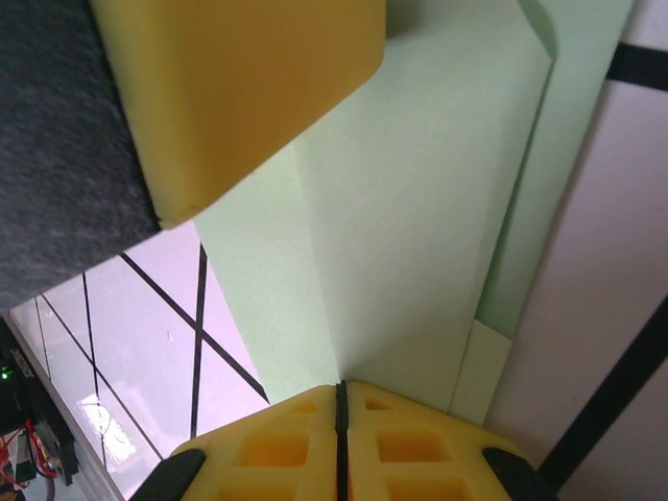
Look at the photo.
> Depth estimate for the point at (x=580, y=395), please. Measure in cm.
6.1 centimeters
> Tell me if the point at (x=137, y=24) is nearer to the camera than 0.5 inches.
No
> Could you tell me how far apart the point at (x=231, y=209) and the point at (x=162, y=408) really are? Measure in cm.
12.0 centimeters
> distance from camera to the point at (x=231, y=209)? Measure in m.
0.105 meters
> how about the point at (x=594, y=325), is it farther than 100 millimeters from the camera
No
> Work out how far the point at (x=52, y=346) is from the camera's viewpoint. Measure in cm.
29.6 centimeters
